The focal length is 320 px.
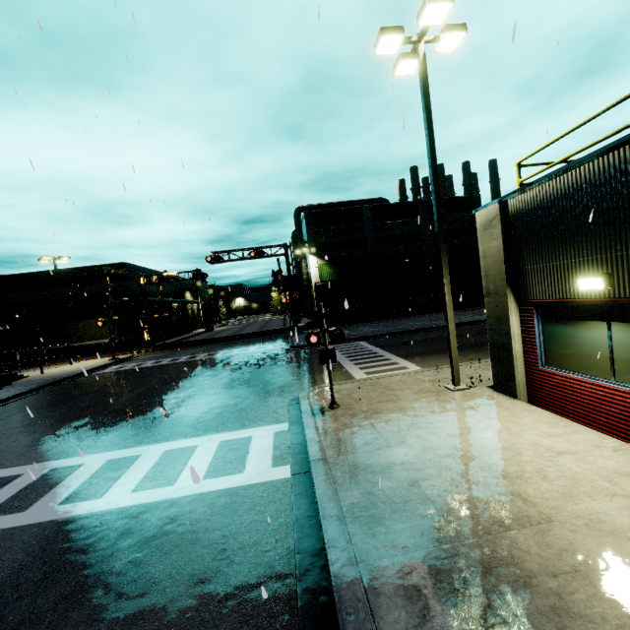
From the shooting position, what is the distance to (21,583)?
14.2 feet

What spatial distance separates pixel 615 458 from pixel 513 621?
12.2 feet

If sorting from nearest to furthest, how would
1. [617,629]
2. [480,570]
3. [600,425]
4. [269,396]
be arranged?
[617,629] < [480,570] < [600,425] < [269,396]

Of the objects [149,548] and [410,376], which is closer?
[149,548]

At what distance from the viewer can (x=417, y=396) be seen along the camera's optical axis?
8992 mm

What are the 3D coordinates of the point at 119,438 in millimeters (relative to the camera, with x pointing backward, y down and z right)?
(-9383, 3680, -5820)

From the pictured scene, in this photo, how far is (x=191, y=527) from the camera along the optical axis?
198 inches

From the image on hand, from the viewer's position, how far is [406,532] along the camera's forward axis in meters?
4.02

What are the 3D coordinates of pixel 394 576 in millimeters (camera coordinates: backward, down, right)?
(-3420, 2837, 860)

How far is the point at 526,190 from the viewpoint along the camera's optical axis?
6840 millimetres

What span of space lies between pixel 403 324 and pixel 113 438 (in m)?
26.4

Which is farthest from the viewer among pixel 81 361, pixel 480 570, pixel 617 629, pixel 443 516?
pixel 81 361

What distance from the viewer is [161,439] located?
8.89 metres

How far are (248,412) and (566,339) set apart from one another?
28.5 ft

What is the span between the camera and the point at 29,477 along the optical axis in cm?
753

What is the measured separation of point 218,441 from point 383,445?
441 centimetres

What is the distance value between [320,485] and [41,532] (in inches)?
191

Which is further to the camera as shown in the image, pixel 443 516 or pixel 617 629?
pixel 443 516

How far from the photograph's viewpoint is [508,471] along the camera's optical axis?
16.4 feet

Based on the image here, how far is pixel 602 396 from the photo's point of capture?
5.85 m

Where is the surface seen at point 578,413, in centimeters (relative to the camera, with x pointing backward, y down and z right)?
(-641, 201, 536)

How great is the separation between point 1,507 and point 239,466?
4.76m
